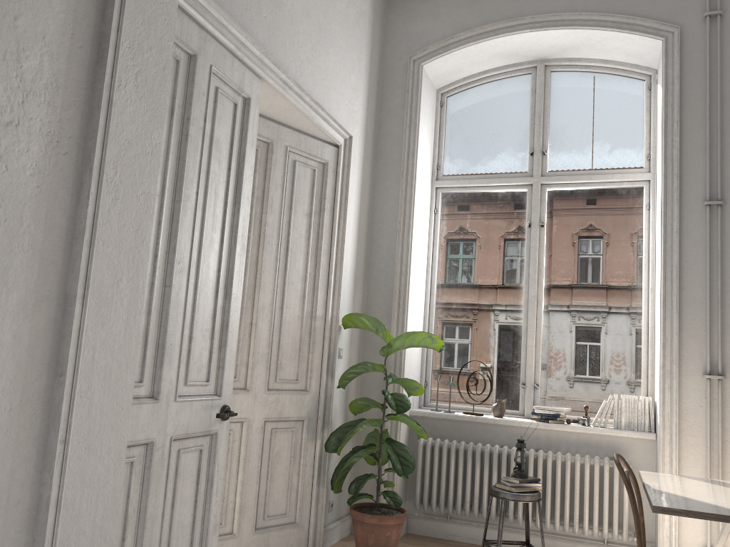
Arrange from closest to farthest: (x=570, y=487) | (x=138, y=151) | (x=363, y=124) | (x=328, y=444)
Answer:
(x=138, y=151), (x=328, y=444), (x=570, y=487), (x=363, y=124)

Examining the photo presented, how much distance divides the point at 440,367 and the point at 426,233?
1137 millimetres

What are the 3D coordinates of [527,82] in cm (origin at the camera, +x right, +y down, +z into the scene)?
(138, -167, 538)

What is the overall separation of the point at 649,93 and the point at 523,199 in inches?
49.7

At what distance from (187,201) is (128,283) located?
1.80 ft

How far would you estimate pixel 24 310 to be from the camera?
2.09 meters

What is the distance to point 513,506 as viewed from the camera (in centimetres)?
454

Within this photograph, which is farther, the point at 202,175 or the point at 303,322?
the point at 303,322

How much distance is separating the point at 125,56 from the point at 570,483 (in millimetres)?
3914

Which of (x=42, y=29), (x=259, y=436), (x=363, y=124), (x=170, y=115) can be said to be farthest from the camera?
(x=363, y=124)

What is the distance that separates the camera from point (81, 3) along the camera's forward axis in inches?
90.3

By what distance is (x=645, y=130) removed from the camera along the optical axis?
497cm

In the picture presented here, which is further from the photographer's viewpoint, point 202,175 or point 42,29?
point 202,175

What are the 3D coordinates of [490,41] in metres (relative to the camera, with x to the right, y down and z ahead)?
(1.00, -1.89, 5.03)

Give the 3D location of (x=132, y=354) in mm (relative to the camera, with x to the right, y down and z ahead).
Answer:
(-946, 308, 2579)

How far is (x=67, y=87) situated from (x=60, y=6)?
0.91 ft

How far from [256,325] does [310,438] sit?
2.91ft

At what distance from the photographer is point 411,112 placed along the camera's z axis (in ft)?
16.9

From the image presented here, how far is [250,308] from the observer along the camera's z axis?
3948mm

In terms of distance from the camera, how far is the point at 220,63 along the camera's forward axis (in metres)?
3.16

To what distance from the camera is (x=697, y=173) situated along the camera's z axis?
14.2 ft

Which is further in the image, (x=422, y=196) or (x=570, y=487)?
(x=422, y=196)

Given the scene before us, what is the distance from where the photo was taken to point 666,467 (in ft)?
13.6
